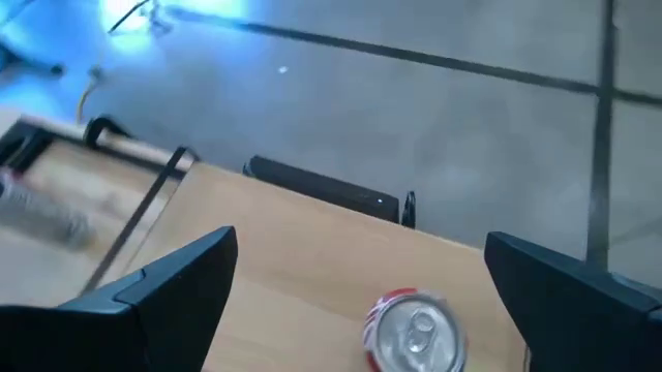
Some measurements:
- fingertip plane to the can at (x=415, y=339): 0.058m
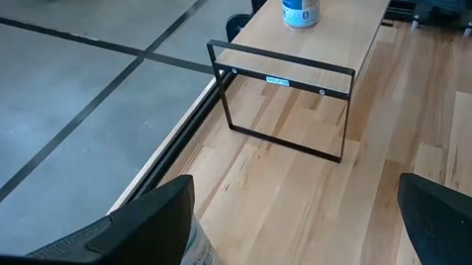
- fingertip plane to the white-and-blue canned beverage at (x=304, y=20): 0.412m
